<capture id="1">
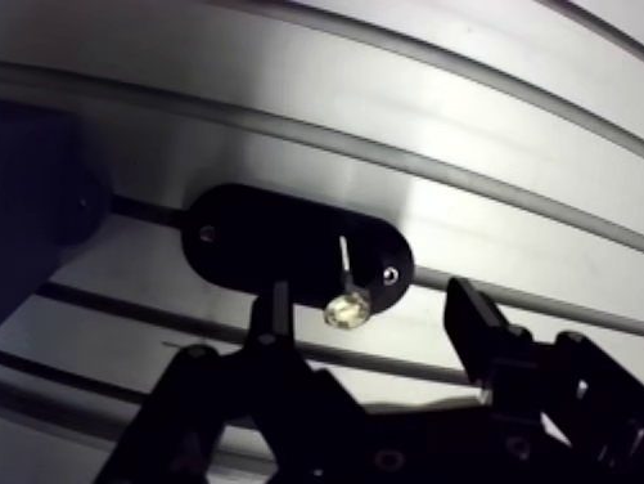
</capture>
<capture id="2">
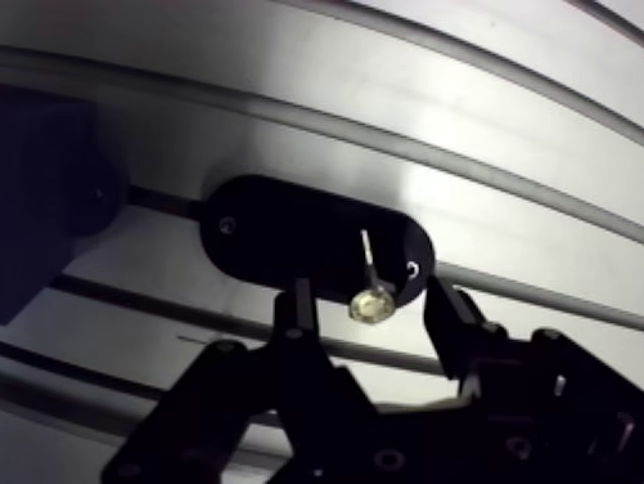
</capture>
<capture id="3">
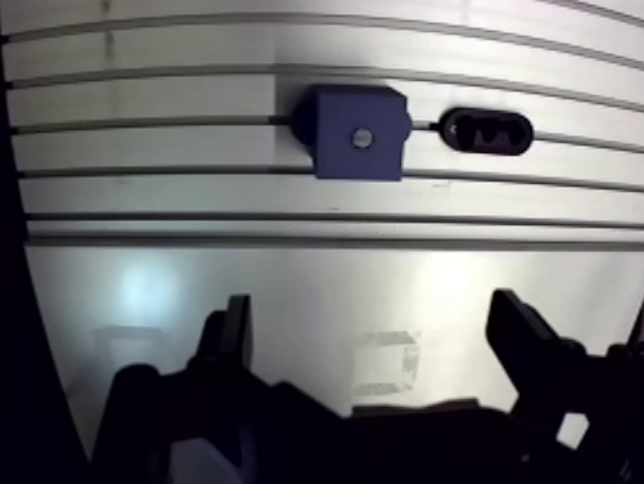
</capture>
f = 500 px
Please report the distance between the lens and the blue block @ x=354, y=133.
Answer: 404mm
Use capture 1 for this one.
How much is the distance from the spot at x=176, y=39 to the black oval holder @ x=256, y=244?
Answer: 95mm
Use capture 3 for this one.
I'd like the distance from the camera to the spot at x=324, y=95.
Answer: 390mm
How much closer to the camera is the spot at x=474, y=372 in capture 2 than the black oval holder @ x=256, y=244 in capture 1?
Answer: 91mm
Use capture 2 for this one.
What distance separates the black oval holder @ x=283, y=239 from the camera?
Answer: 204mm
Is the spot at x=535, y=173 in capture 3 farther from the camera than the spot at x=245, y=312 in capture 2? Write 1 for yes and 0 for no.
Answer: 1
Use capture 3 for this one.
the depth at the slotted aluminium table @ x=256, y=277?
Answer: 522mm
